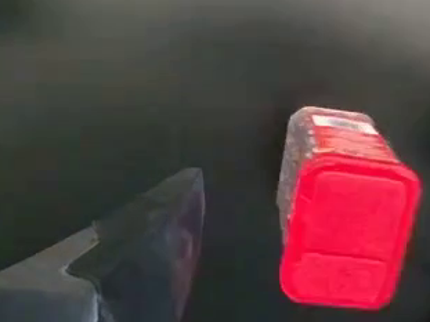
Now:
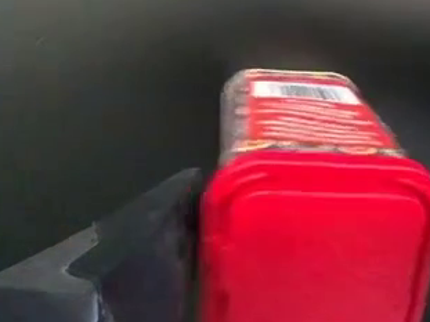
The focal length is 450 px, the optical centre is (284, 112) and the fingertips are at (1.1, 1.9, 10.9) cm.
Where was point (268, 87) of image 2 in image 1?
[323, 119]
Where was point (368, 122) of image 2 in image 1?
[381, 144]
